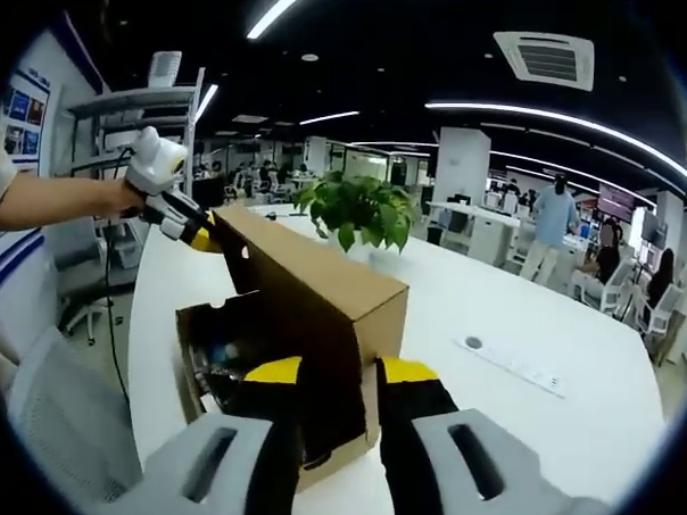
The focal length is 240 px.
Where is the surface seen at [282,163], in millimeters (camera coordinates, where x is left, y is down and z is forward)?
(1652, -2570, 6032)

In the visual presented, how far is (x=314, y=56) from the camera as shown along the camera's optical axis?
243.6 cm

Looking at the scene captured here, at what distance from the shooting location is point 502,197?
4.44 m

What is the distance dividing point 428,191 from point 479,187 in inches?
50.68

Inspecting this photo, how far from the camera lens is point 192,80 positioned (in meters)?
2.40

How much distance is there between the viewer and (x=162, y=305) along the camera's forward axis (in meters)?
0.44

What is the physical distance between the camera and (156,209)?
228mm

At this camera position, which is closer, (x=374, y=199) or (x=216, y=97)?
(x=374, y=199)

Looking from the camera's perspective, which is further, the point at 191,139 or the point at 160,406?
the point at 191,139

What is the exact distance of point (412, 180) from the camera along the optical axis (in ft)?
18.77

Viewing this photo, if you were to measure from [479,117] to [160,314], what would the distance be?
569.9cm

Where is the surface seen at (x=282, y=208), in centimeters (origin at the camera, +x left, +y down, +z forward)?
(43.1, -34.7, 164.1)

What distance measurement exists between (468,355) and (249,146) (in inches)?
268.03

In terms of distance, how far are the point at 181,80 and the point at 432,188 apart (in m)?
5.73

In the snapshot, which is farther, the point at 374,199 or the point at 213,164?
the point at 213,164

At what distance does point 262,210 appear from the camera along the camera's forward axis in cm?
151.3

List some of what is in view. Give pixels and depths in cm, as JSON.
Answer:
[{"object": "box", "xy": [189, 372], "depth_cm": 22.3}, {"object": "lid", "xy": [305, 268], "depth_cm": 14.9}, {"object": "white strip", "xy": [510, 360], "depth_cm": 36.3}, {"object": "potted green plant", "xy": [356, 207], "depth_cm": 64.1}]

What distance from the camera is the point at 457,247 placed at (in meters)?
3.74
